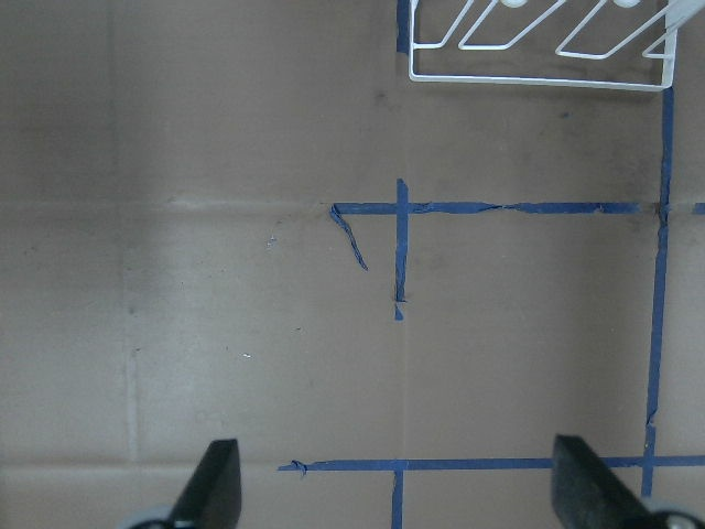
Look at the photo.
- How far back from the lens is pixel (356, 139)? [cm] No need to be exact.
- 46 cm
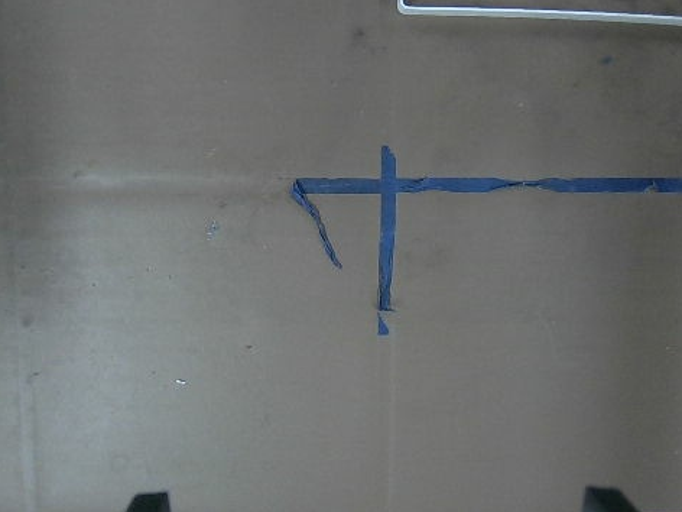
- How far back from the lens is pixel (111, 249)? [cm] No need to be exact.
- 45 cm
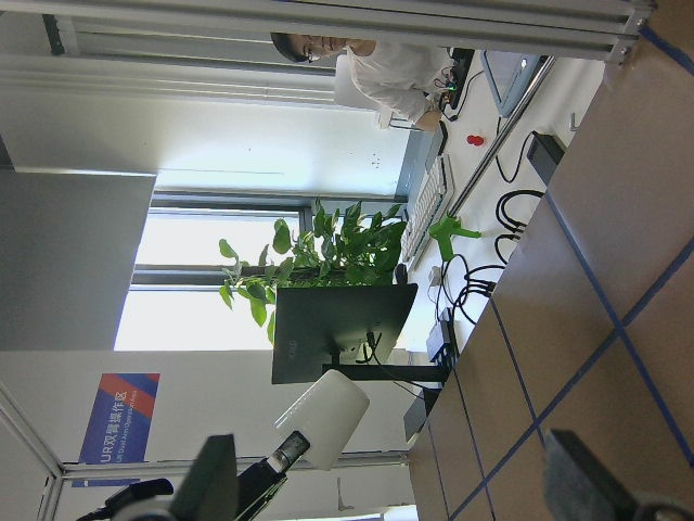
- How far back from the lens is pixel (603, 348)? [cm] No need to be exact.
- 60 cm
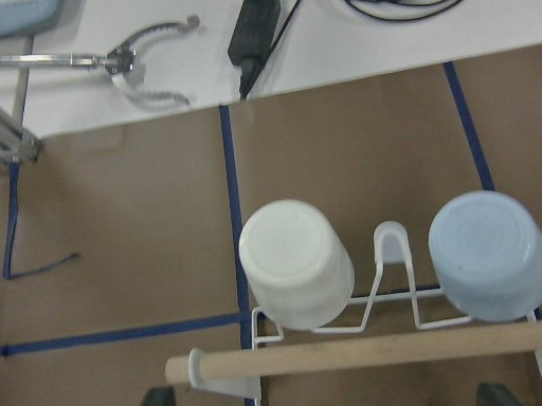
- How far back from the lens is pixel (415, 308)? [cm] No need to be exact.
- 41 cm
